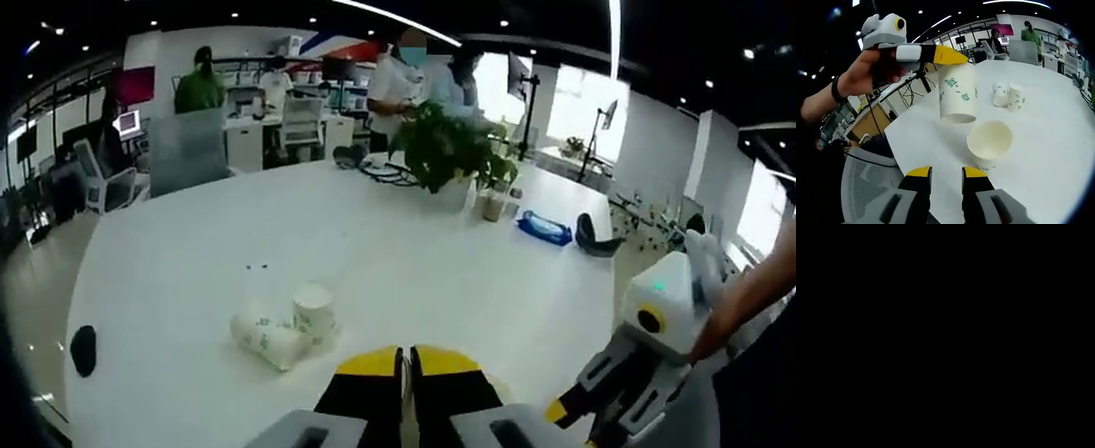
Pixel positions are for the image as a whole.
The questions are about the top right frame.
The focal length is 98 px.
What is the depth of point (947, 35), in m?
4.143
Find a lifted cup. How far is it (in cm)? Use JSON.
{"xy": [958, 99], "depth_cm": 12.4}
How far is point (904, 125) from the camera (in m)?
0.431
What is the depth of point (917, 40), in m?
4.517
